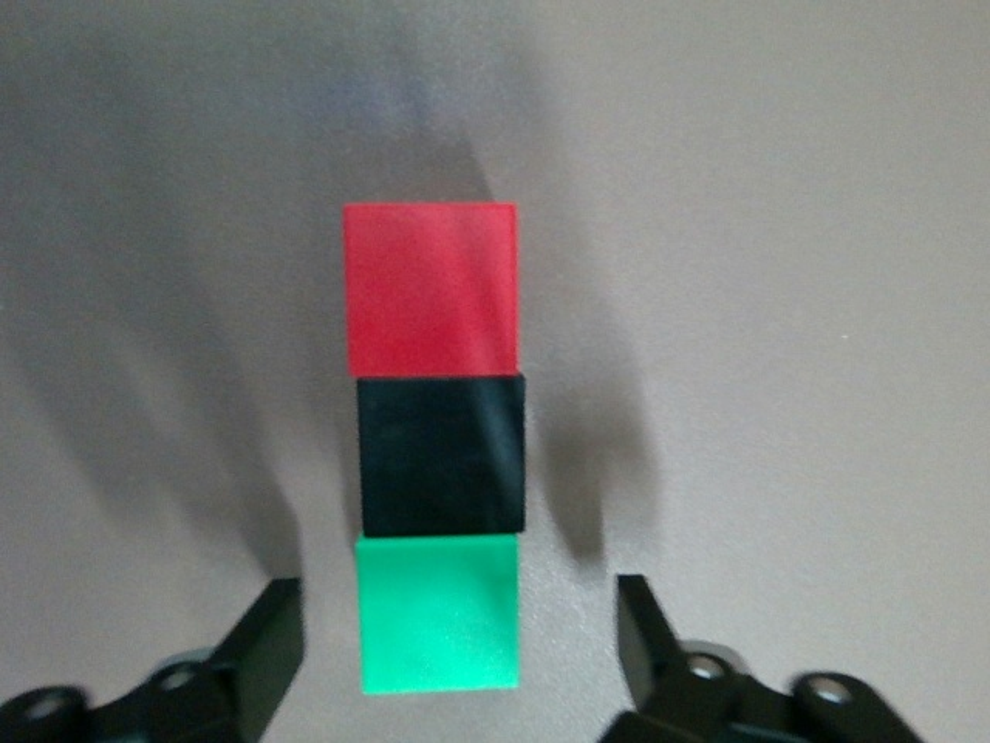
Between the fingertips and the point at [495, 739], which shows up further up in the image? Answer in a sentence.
In the image, the fingertips appear further up.

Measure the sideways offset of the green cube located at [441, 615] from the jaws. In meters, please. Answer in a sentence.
The horizontal offset in the image from the tool tip to the green cube located at [441, 615] is 0.002 metres left.

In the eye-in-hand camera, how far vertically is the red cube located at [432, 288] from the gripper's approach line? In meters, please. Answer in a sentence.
Measured in the wrist cam image, the red cube located at [432, 288]'s vertical distance from the end effector's aim line is 0.081 metres up.

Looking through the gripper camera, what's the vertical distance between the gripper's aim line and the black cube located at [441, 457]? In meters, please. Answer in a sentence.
In the eye-in-hand camera, the up/down gap between the gripper's aim and the black cube located at [441, 457] is 0.046 metres up.

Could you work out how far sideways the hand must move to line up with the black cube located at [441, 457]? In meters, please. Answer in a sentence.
The lateral offset of the black cube located at [441, 457] from the gripper fingertips is 0.002 metres left.

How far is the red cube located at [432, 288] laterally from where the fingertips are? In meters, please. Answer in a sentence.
The left-right offset of the red cube located at [432, 288] with respect to the end effector is 0.003 metres left.

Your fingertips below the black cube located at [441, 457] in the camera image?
Yes.

